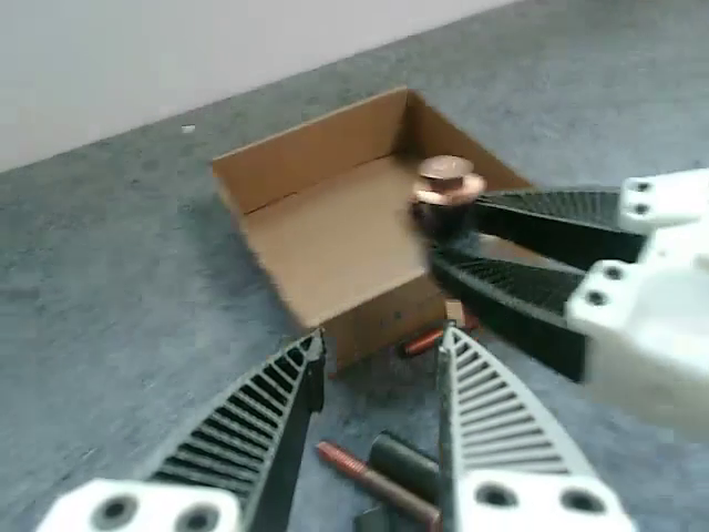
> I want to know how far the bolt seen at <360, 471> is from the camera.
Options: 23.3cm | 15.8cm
23.3cm
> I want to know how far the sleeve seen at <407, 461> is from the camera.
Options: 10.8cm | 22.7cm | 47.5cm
22.7cm
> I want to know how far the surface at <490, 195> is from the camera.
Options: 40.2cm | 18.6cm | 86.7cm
18.6cm
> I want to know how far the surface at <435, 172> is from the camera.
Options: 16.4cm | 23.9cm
16.4cm
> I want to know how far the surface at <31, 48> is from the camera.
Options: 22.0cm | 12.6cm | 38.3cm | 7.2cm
38.3cm
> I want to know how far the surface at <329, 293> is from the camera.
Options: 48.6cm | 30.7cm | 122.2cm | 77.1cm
30.7cm
